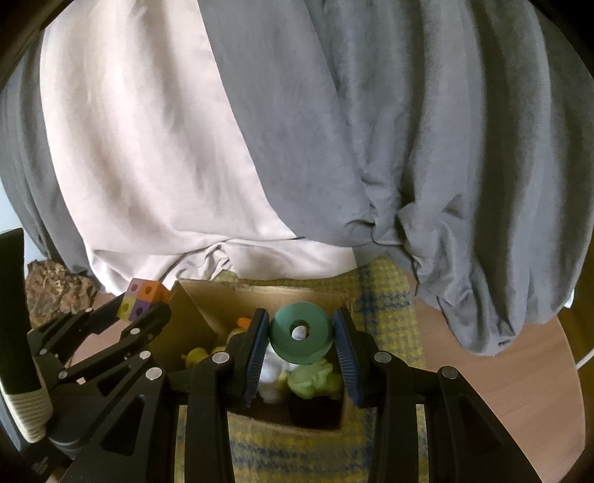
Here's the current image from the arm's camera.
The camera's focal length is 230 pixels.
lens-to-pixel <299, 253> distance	0.459 metres
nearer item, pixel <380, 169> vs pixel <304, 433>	pixel <304, 433>
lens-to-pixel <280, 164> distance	0.329 metres
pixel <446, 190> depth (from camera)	0.237 metres
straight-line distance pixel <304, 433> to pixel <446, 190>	0.301 metres
